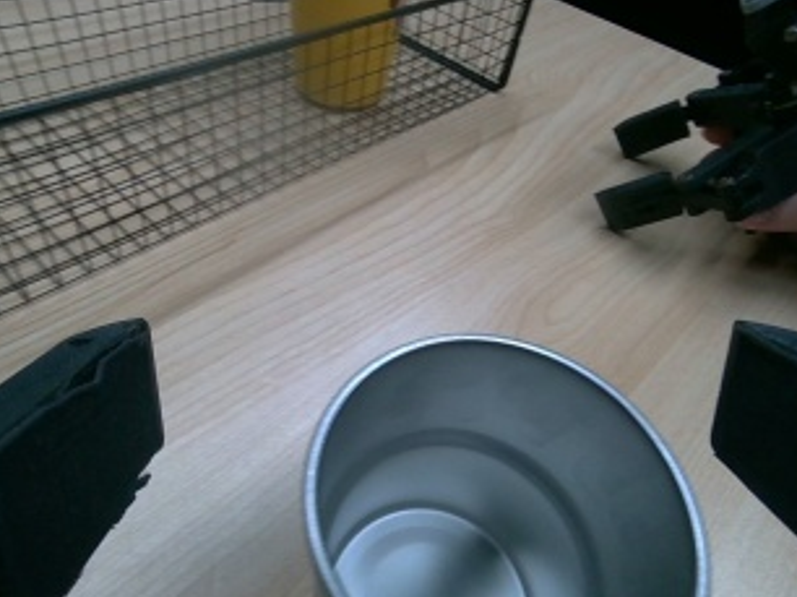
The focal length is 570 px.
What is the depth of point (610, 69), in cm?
46.4
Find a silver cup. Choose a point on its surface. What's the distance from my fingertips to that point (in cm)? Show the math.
Where the fingertips would meet: at (426, 343), depth: about 11.4 cm
Silver cup: at (501, 501), depth: about 16.9 cm
Ahead = object depth - fingertip depth = 16.9 - 11.4 = 5.5 cm
Right of the fingertips: about 2.7 cm
Down from the fingertips: about 5.1 cm
Total distance = sqrt(ahead^2 + right^2 + down^2) = sqrt(5.5^2 + 2.7^2 + 5.1^2) = 8.0 cm
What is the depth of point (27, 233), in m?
0.254
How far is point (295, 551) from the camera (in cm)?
17.8
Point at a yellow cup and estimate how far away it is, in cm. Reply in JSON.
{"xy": [345, 63], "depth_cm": 33.3}
